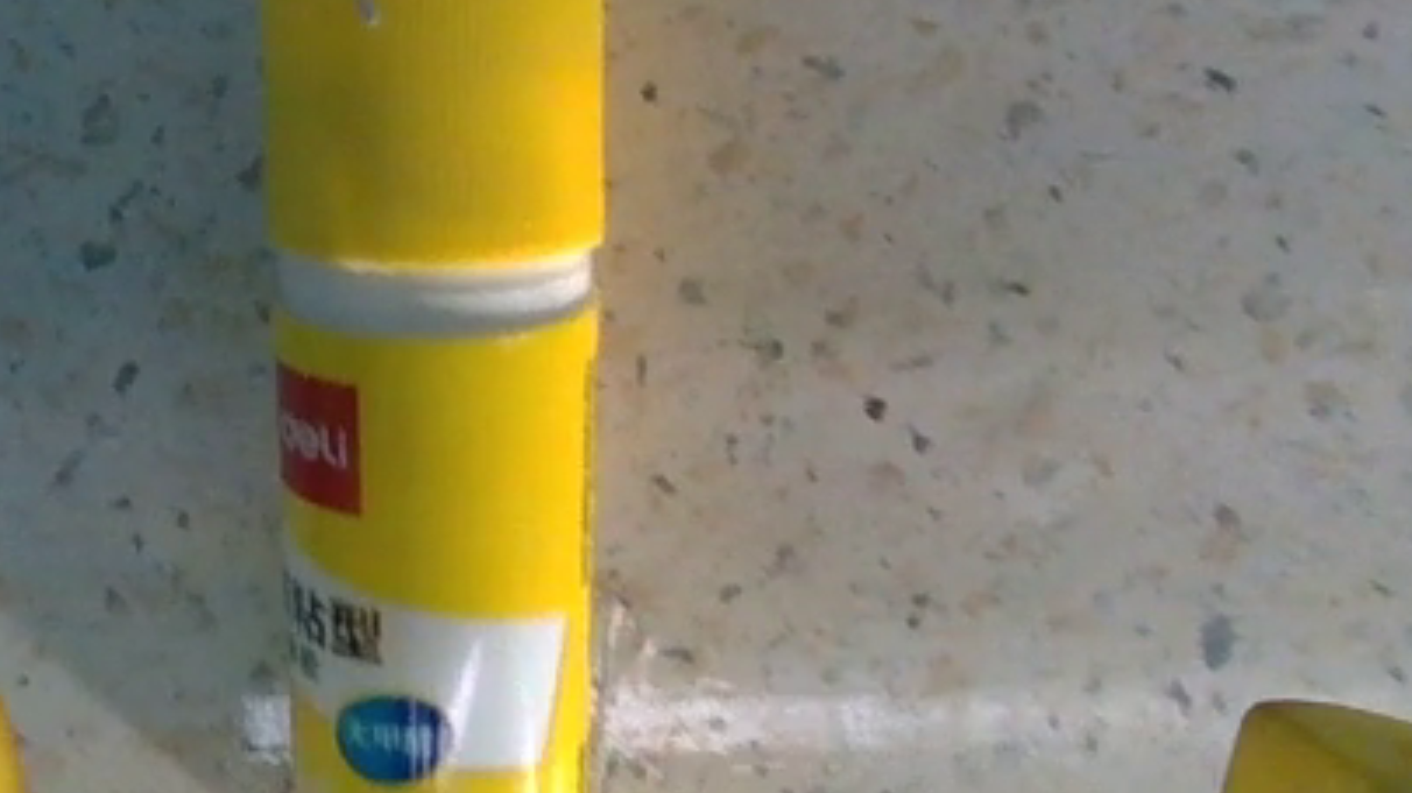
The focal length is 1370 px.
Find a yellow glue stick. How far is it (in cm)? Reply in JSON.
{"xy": [431, 29], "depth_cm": 9.1}
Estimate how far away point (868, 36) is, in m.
0.115
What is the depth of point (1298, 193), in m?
0.119
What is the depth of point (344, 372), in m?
0.097
